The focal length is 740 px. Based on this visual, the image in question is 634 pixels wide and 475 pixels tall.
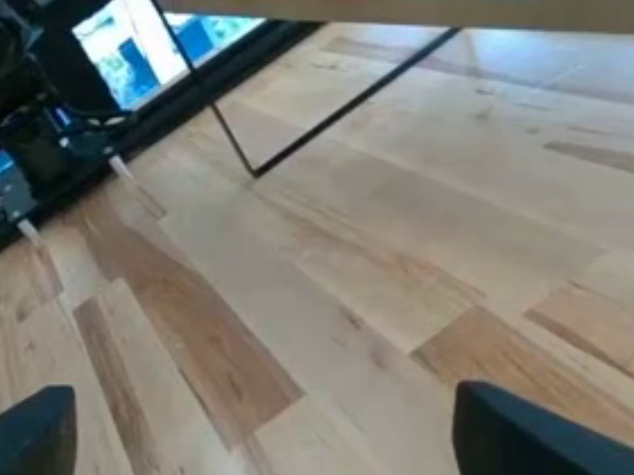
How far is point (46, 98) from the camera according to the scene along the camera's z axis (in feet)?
2.217

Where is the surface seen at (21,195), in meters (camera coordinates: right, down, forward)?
(-0.301, -0.044, 0.716)

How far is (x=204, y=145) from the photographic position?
2.155 feet

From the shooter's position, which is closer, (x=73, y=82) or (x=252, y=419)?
(x=252, y=419)

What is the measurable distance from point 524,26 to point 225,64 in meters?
0.612

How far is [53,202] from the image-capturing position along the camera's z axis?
2.279ft

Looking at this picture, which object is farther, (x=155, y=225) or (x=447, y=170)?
(x=155, y=225)

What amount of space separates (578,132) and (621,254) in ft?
0.351

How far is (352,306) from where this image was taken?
370 millimetres

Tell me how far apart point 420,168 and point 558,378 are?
19.4cm

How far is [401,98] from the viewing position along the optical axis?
0.542m

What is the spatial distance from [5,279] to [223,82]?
298mm

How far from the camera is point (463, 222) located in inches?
15.27

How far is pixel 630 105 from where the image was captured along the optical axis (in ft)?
1.338

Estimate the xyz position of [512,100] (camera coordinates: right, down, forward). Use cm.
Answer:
(11.3, -8.0, 46.6)

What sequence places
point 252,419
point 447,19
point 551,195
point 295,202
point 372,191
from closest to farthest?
point 447,19, point 252,419, point 551,195, point 372,191, point 295,202

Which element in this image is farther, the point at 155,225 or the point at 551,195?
the point at 155,225

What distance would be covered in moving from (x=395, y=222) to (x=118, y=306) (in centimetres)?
19.4

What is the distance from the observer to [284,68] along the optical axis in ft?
2.354

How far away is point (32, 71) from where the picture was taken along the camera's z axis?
2.119 ft

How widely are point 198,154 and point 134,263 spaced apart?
151 mm

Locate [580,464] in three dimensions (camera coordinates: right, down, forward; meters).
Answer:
(0.027, 0.024, 0.081)

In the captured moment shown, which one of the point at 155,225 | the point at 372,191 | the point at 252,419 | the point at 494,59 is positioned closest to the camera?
the point at 252,419
